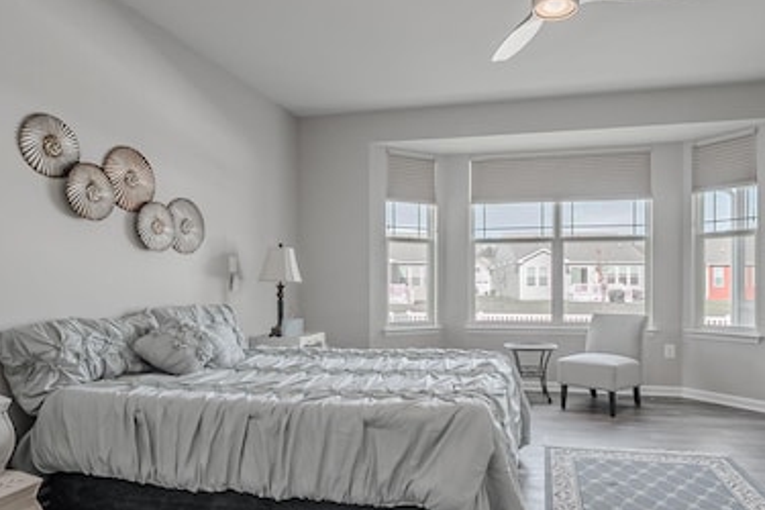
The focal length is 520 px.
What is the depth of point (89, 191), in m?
3.04
